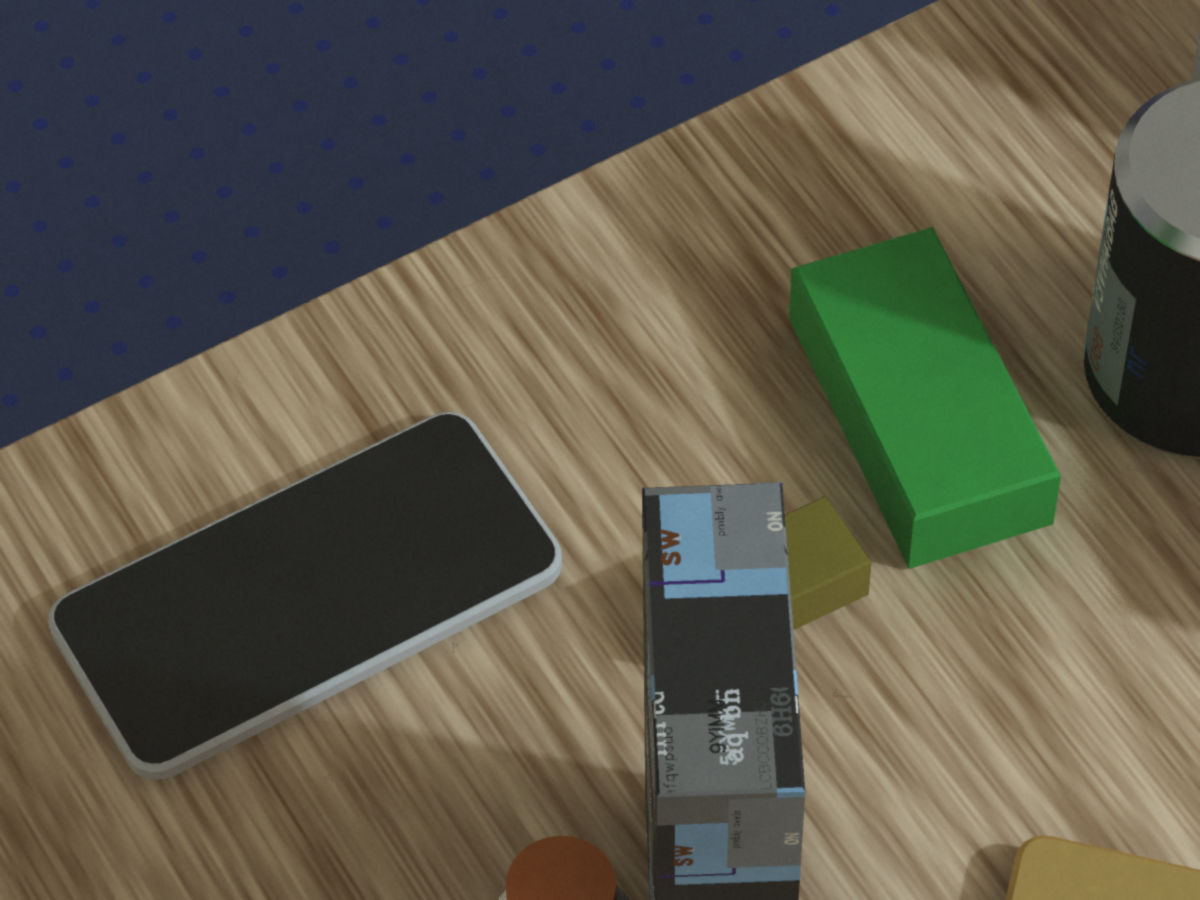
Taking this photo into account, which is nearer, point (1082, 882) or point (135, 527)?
point (1082, 882)

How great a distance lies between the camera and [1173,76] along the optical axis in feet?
4.188

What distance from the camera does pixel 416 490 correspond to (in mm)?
1173

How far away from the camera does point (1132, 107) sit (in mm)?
1269

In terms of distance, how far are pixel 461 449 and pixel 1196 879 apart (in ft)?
0.895

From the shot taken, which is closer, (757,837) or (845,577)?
(757,837)

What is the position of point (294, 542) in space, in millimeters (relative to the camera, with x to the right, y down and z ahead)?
(-97, 29, 1162)

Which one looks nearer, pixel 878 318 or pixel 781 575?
pixel 781 575

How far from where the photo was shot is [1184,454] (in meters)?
1.179

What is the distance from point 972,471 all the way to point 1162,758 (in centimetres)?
10.7

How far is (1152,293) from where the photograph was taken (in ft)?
3.686

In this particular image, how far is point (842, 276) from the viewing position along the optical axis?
1191 mm

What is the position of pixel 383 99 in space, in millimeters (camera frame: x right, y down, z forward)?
(-122, -197, 2064)

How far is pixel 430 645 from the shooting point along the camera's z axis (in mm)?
1147

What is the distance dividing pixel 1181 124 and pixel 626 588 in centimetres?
22.5

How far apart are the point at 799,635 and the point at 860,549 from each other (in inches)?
1.32

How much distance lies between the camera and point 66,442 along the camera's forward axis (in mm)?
1196
